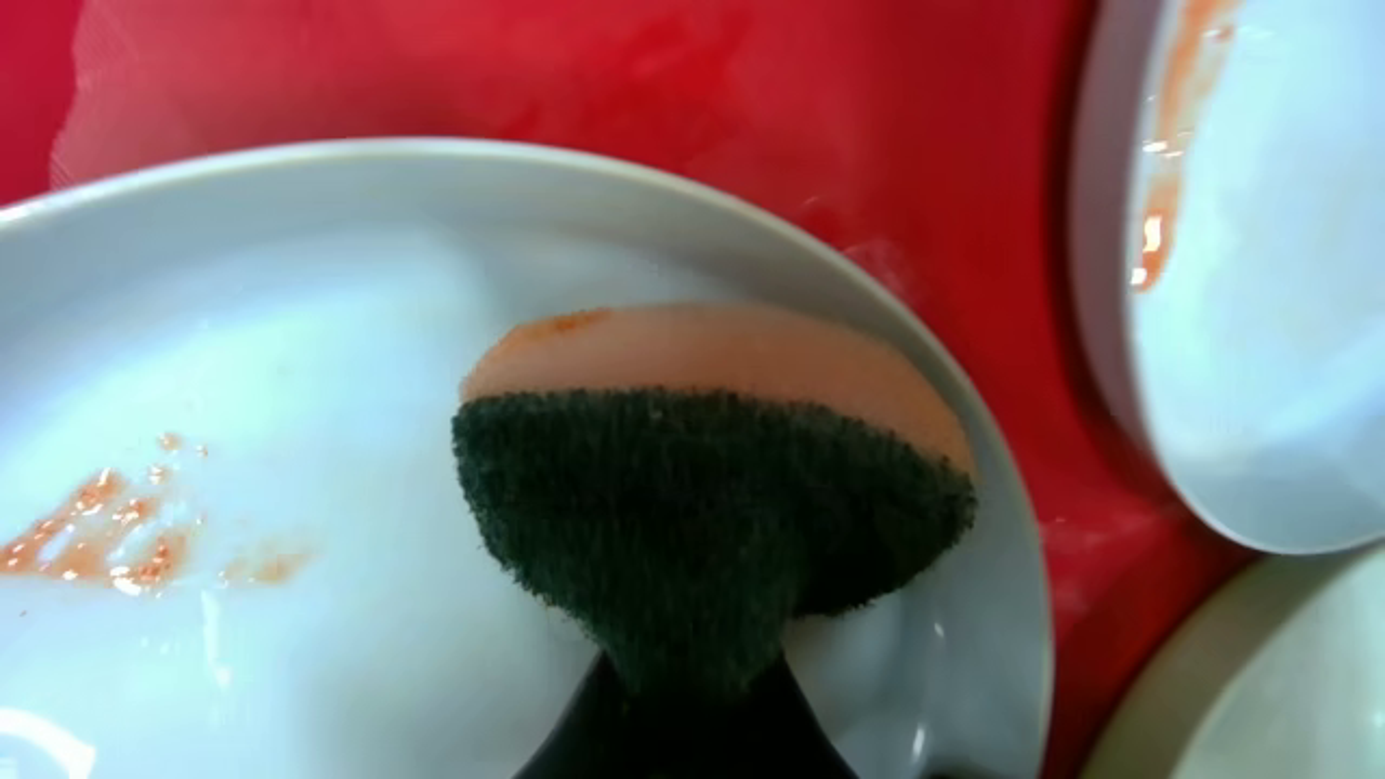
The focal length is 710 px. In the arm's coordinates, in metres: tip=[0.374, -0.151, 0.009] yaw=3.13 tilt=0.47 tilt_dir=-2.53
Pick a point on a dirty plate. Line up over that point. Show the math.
Dirty plate: pixel (271, 626)
Going straight down, the gripper lands at: (654, 597)
Offset right in the image: about -0.051 m
Offset up in the image: about 0.005 m, after correcting for the viewing angle (in raw pixels, the point is below the landing spot)
Image right, in the arm's axes = (cos(yaw), sin(yaw)) = (cos(3.13), sin(3.13)) = (-1.000, 0.012)
Image up, in the arm's axes = (-sin(yaw), cos(yaw)) = (-0.012, -1.000)
Move = offset right * image right + offset up * image up = -0.051 * (-1.000, 0.012) + 0.005 * (-0.012, -1.000) = (0.051, -0.006) m
New position = tip + move = (0.374, -0.151) + (0.051, -0.006) = (0.425, -0.157) m
Distance to move = sqrt(0.051^2 + (-0.006)^2) = 0.051 m
Lined up before the move (within 0.02 m)? 0.051 >= 0.02, so no
